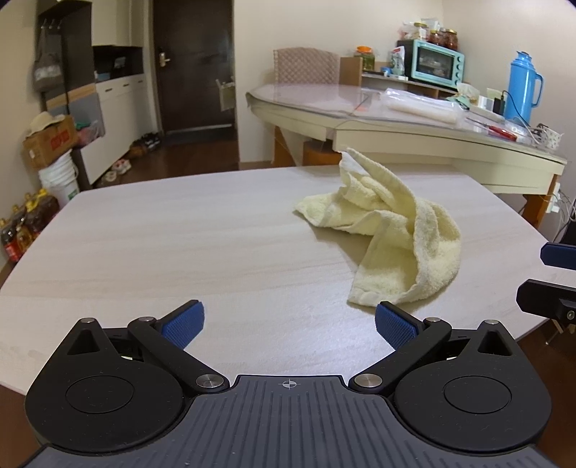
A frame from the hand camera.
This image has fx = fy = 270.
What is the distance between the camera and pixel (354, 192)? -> 27.1cm.
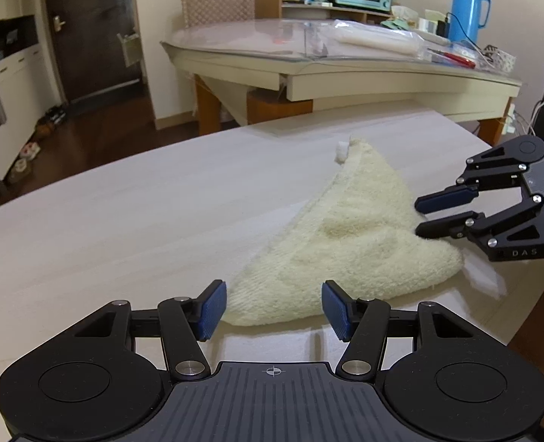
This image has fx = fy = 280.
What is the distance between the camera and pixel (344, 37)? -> 43.6cm.
